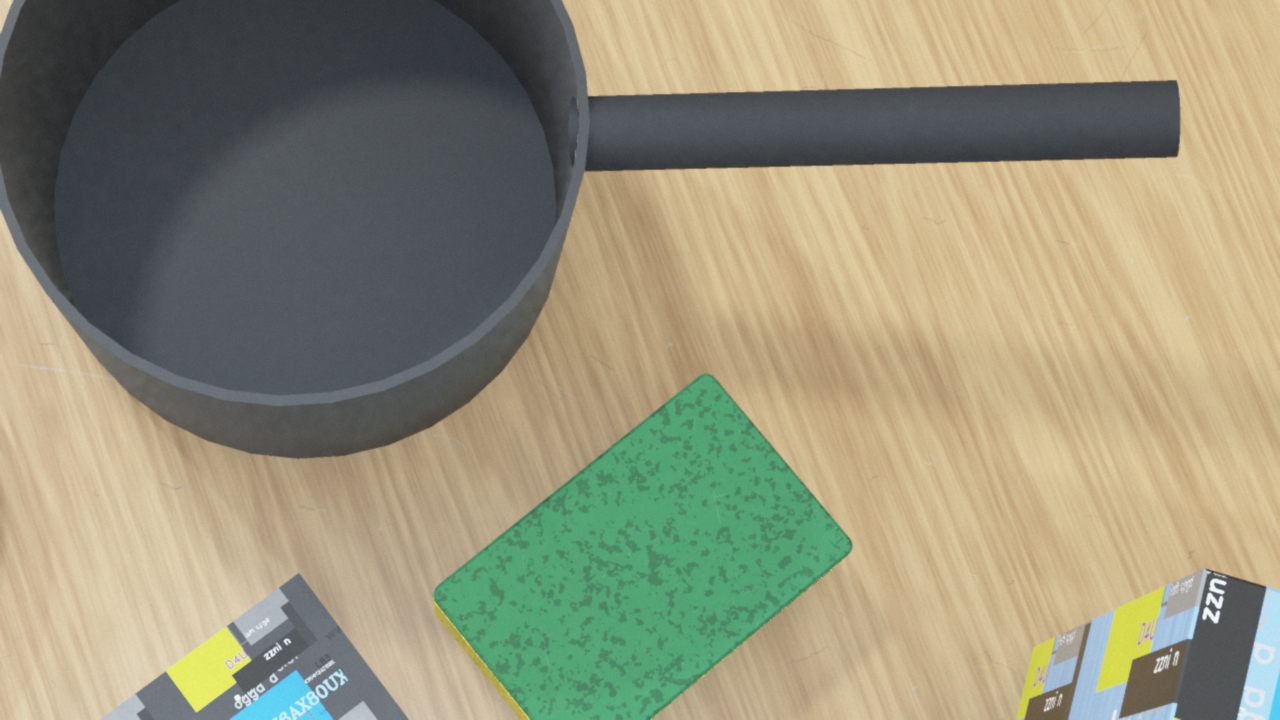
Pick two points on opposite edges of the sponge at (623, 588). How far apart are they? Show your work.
Physical size ≈ 11.0 cm
Endpoints: (497, 690), (783, 459)
Size in the image = √((783 − 497)² + (690 − 459)²) = 368 px
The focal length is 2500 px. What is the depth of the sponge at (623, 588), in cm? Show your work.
Depth = focal length × physical size ÷ size in the image = 2500 × 11.0 ÷ 368 = 74.7 cm
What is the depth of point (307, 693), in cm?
73.4
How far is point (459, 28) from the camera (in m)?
0.815
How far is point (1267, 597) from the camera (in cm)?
61.1
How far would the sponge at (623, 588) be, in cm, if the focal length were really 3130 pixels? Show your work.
Depth = focal length × physical size ÷ size in the image = 3130 × 11.0 ÷ 368 = 93.6 cm
